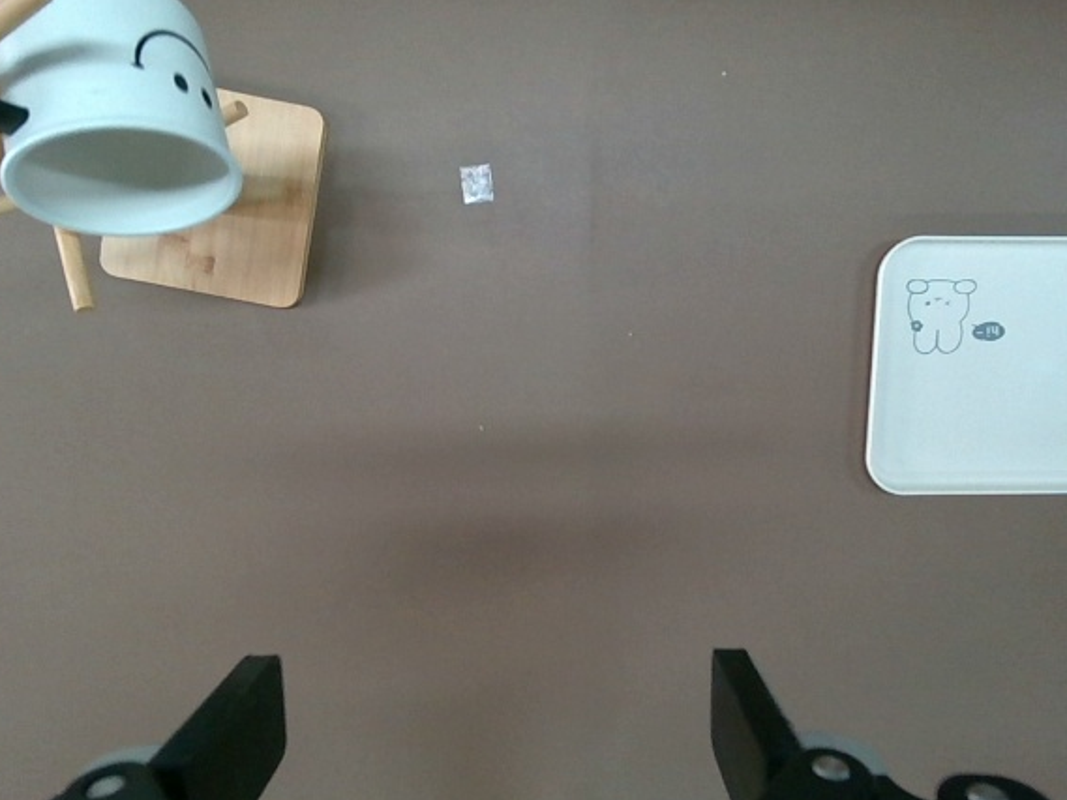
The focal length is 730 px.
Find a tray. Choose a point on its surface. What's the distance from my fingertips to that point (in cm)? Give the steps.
Where the fingertips would meet: pixel (502, 668), depth ≈ 16.4 cm
Tray: pixel (1006, 353), depth ≈ 61.5 cm
Ahead = object depth - fingertip depth = 61.5 - 16.4 = 45.1 cm
Right of the fingertips ≈ 40.1 cm
Down from the fingertips ≈ -9.7 cm
Straight-line distance = sqrt(ahead^2 + right^2 + down^2) = sqrt(45.1^2 + 40.1^2 + (-9.7)^2) = 61.1 cm
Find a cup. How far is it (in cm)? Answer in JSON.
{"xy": [119, 150], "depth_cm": 33.3}
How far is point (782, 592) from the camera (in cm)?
64.5
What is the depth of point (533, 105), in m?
0.581
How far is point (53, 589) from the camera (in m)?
0.632
